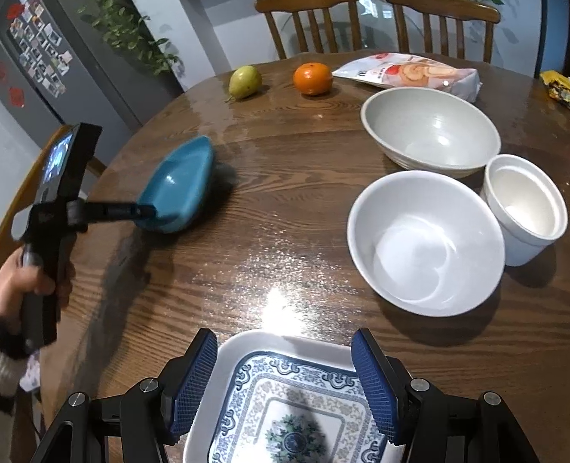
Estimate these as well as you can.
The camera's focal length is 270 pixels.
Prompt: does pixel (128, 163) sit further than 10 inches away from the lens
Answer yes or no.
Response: Yes

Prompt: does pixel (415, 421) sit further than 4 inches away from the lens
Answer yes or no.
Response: No

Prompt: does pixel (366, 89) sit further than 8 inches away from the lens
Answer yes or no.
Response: Yes

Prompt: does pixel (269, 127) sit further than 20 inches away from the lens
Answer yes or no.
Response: No

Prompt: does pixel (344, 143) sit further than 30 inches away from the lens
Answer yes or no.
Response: No

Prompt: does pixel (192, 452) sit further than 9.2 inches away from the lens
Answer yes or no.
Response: No

